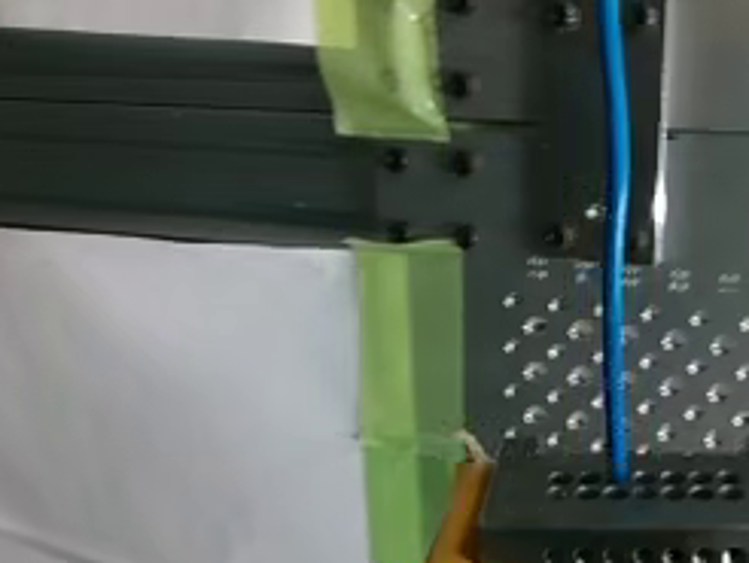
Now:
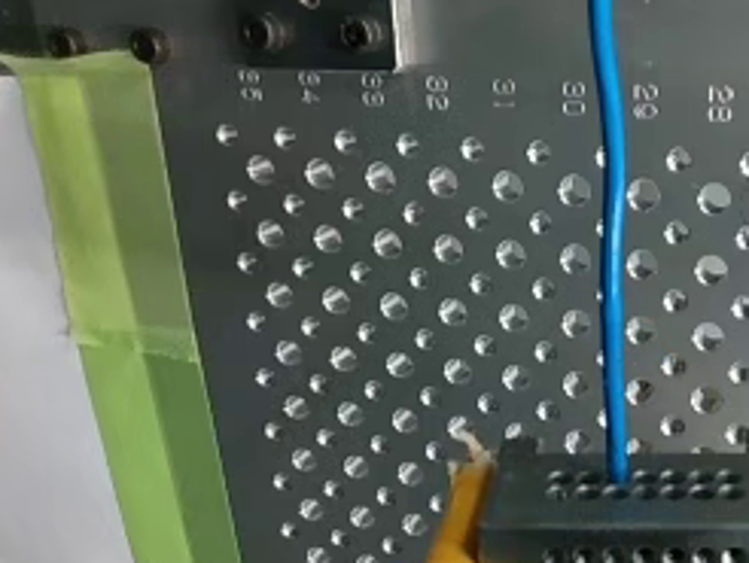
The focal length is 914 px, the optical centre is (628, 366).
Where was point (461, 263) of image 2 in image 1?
[680, 398]
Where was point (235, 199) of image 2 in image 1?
[511, 345]
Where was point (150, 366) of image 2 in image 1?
[420, 465]
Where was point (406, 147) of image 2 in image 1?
[647, 315]
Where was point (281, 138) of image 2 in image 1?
[554, 305]
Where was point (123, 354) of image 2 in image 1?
[398, 454]
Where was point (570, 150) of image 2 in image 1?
out of view
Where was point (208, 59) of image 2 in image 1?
[507, 249]
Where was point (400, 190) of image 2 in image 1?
[640, 345]
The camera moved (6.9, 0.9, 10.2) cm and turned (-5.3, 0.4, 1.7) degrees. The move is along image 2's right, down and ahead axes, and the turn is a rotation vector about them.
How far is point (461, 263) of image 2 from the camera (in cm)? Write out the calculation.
Match in image 1: (680, 398)
Lens distortion: small
Without the rotation = (680, 398) rotated by (5.3, -0.4, -1.7) degrees = (673, 312)
Shift in x = 673 − 461 = 212 px
Pixels from centre = 673 − 628 = 45 px
Depth = (focal length × move right − pixels from centre × move ahead) / shift = (914 × 6.9 − 45 × 10.2) / 212 = (6306.6 − 459) / 212 = 5847.6 / 212 = 27.6 cm
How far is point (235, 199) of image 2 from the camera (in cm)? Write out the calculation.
Match in image 1: (511, 345)
Lens distortion: small
Without the rotation = (511, 345) rotated by (5.3, -0.4, -1.7) degrees = (502, 264)
Shift in x = 502 − 235 = 267 px
Pixels from centre = 502 − 628 = -126 px
Depth = (focal length × move right − pixels from centre × move ahead) / shift = (914 × 6.9 − (-126) × 10.2) / 267 = (6306.6 − (-1285.2)) / 267 = 7591.8 / 267 = 28.4 cm
